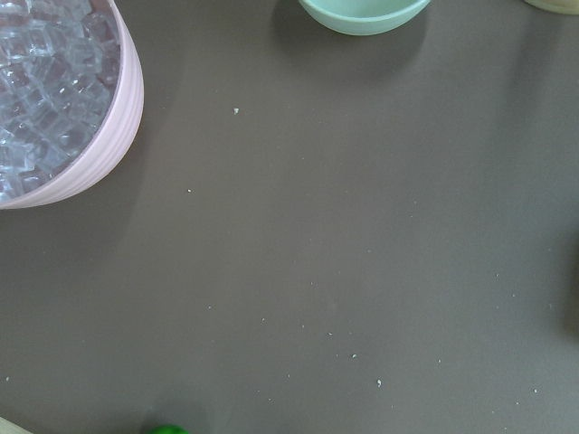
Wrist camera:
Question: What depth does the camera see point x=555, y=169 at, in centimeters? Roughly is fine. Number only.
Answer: 33

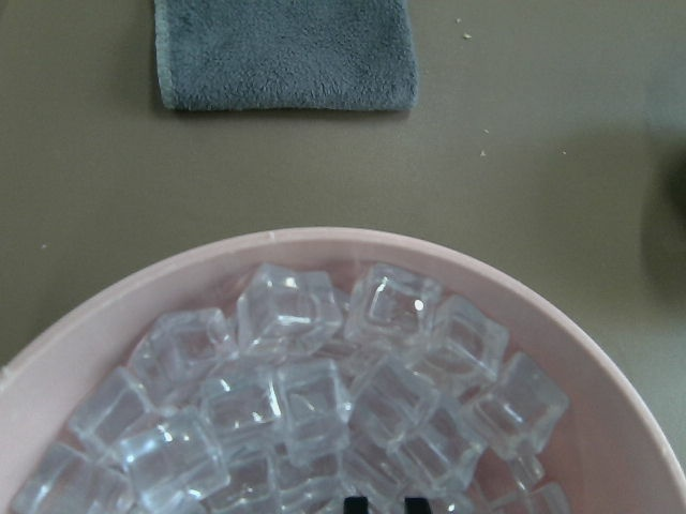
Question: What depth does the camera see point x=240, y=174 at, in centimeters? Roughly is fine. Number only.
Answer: 23

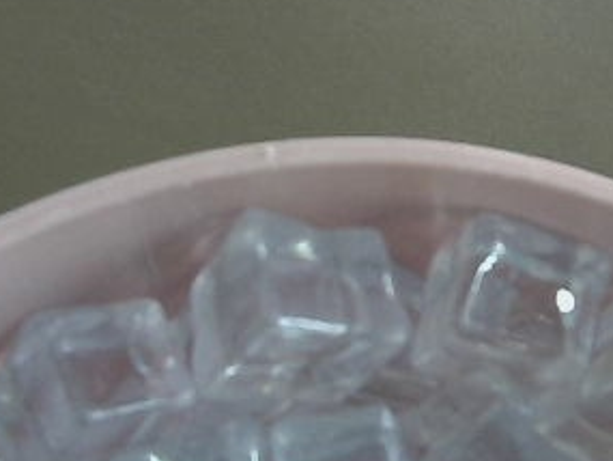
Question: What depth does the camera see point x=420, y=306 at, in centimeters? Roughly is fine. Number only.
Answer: 17

